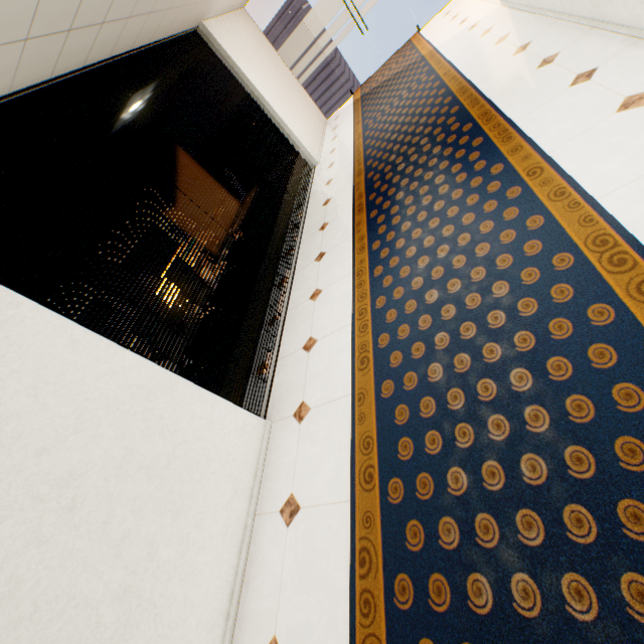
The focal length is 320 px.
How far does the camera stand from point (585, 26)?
10.4 feet

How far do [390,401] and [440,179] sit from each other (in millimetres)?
2460

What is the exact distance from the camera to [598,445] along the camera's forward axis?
1366 mm

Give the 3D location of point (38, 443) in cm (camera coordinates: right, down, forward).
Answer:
(-152, 65, 172)

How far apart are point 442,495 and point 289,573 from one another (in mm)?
1121

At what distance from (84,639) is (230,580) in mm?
844

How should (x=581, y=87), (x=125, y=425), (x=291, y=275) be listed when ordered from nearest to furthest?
(x=125, y=425) → (x=581, y=87) → (x=291, y=275)

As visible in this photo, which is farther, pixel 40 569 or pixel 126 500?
pixel 126 500

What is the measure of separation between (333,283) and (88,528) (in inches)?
112

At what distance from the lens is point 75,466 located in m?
1.80

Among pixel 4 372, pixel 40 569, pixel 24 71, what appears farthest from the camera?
pixel 24 71

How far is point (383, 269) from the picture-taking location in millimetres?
3143

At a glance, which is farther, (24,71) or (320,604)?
(24,71)

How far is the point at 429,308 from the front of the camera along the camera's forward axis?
2453 millimetres

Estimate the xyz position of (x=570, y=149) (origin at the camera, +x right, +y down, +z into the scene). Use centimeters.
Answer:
(185, -129, 241)

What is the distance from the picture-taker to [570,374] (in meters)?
1.58

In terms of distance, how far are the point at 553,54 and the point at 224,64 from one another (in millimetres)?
5254

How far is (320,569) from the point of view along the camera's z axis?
74.5 inches

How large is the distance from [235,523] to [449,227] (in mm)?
2928

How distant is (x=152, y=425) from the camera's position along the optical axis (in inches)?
86.6

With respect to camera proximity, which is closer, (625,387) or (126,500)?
(625,387)

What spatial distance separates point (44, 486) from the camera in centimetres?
167

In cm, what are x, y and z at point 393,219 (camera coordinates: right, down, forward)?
(79, -112, 354)
